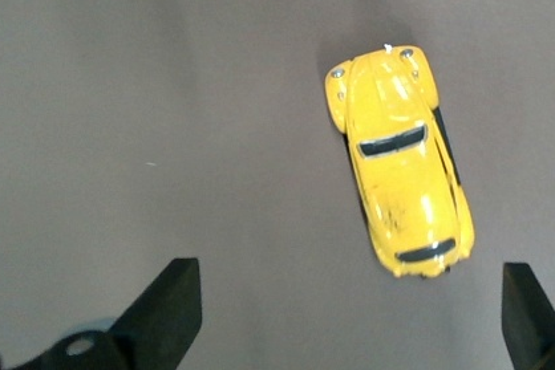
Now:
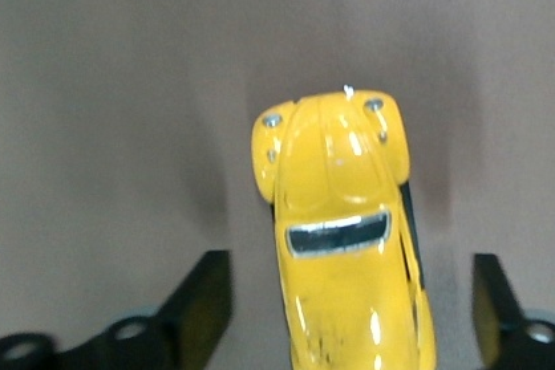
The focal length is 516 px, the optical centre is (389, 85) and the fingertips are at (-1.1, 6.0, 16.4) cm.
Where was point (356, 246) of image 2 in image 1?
[405, 147]
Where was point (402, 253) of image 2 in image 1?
[439, 153]
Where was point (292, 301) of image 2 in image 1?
[367, 190]
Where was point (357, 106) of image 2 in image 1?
[395, 56]
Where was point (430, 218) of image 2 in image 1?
[459, 134]
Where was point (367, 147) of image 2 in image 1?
[405, 83]
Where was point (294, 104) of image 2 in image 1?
[351, 61]
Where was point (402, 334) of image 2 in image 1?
[445, 207]
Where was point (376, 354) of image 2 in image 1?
[428, 221]
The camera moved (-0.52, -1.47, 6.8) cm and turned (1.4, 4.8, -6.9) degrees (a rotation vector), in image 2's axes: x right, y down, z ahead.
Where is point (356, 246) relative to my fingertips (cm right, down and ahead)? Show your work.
Same point in image 1: (405, 147)
Lens distortion: small
With the camera's turn undone = (405, 147) rotated by (-1.4, -4.8, 6.9) degrees = (353, 159)
Parallax in y = 159 - 246 = -87 px
Pixels from centre = 159 - 85 = 74 px
Depth = (focal length · move down - pixels from centre · move ahead) / parallax = (516 · (-1.47) - 74 · 6.8) / (-87) = (-758.52 - 503.2) / (-87) = -1261.72 / (-87) = 14.5 cm
Right of the camera = (x - centre x) · depth / focal length = (356 - 389) · 14.5 / 516 = -0.9 cm
Down from the camera = (y - centre y) · depth / focal length = (246 - 85) · 14.5 / 516 = 4.5 cm
Offset = (right, down, depth) - fingertips = (-0.9, 4.5, 14.5) - (-1.1, 6.0, 16.4) = (0.2, -1.5, -1.9) cm
Is that point where the fingertips would close? maybe
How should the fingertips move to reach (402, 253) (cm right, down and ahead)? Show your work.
Same point in image 1: (439, 153)
Lens distortion: small
With the camera's turn undone = (439, 153) rotated by (-1.4, -4.8, 6.9) degrees = (387, 168)
Parallax in y = 168 - 253 = -85 px
Pixels from centre = 168 - 85 = 83 px
Depth = (focal length · move down - pixels from centre · move ahead) / parallax = (516 · (-1.47) - 83 · 6.8) / (-85) = (-758.52 - 564.4) / (-85) = -1322.92 / (-85) = 15.6 cm
Right of the camera = (x - centre x) · depth / focal length = (402 - 389) · 15.6 / 516 = 0.4 cm
Down from the camera = (y - centre y) · depth / focal length = (253 - 85) · 15.6 / 516 = 5.1 cm
Offset = (right, down, depth) - fingertips = (0.4, 5.1, 15.6) - (-1.1, 6.0, 16.4) = (1.5, -0.9, -0.8) cm
Is that point where the fingertips would close? yes
